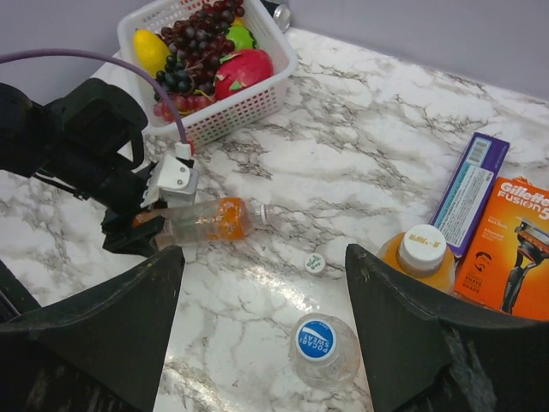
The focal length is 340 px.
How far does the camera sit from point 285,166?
21.97 inches

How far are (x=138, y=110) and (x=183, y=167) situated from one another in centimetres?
8.0

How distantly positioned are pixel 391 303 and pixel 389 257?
210mm

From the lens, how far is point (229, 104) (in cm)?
50.1

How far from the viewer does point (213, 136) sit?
1.942 feet

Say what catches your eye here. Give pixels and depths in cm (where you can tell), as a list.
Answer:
- clear bottle (320,343)
- orange bottle (423,251): 23.9 cm
- purple box (470,190): 43.6 cm
- orange razor box (515,249): 41.0 cm

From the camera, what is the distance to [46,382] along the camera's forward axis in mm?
63

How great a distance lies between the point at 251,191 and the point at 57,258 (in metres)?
0.352

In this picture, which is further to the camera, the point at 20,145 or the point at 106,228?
the point at 106,228

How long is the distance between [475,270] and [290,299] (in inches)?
9.26

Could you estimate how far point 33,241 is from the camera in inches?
23.45

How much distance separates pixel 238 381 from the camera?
0.427m

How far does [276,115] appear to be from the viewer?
0.612m

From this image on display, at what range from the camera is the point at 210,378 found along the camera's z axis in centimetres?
43.5

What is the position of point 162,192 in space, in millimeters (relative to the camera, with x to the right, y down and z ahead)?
(-133, -17, 390)

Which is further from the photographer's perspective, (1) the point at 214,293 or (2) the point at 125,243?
(1) the point at 214,293

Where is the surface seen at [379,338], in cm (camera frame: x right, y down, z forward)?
(3.1, 3.9, 10.0)
